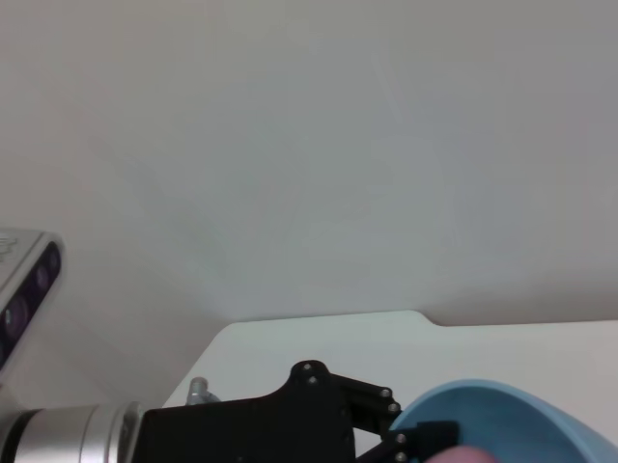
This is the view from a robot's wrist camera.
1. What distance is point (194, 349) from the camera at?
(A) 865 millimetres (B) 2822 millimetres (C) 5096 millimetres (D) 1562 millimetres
(A)
